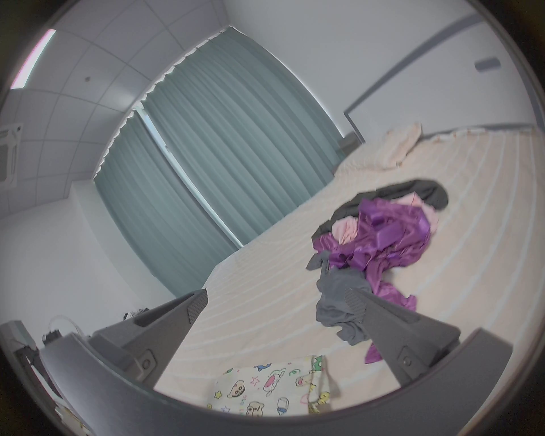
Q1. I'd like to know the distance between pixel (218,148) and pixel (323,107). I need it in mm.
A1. Approx. 1284 millimeters

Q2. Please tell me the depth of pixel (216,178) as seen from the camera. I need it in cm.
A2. Approx. 159.4 centimeters

